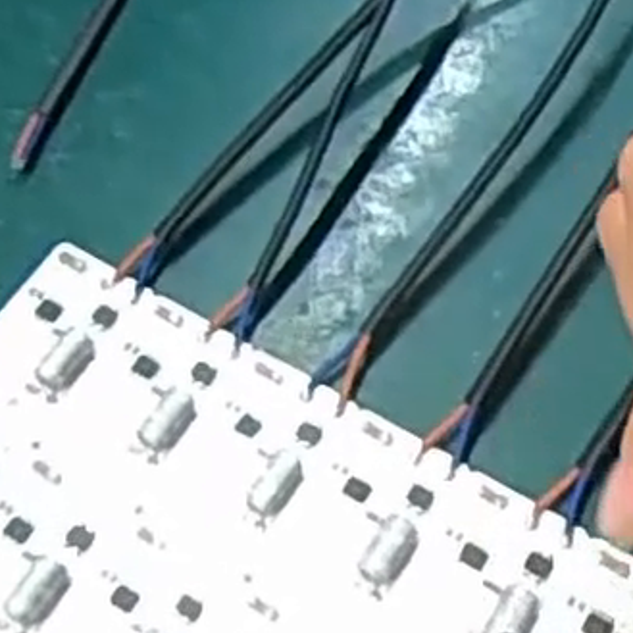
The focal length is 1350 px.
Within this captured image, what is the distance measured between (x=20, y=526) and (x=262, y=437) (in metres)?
0.049

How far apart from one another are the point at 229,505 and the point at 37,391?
1.84 inches

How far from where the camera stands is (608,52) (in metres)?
0.307

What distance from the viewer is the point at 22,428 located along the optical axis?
0.893 feet

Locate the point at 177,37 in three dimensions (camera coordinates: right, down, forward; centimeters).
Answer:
(-3.3, -6.6, 31.7)

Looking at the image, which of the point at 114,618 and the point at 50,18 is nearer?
the point at 114,618

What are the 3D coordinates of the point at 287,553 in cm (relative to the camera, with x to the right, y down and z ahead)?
(-0.5, 4.4, 25.7)

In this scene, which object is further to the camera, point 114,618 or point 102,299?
point 102,299

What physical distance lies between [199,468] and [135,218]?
0.060 m

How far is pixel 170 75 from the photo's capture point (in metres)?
0.311

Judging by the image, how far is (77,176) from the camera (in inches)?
11.86

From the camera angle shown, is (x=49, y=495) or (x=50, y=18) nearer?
(x=49, y=495)

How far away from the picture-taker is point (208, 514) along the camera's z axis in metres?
0.261

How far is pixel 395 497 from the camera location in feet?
0.852

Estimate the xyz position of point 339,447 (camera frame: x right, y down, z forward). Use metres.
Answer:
(0.005, 0.025, 0.265)

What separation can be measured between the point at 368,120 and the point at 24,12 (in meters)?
0.090

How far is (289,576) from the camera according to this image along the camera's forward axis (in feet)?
0.835

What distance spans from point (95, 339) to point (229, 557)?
0.055 m

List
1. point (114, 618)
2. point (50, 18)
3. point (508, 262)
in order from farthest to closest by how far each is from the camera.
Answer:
point (50, 18), point (508, 262), point (114, 618)

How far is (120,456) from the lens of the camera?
26.8 centimetres

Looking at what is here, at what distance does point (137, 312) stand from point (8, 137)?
0.057 metres

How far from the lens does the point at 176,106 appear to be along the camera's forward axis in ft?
1.006

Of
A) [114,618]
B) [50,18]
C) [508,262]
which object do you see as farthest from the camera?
[50,18]
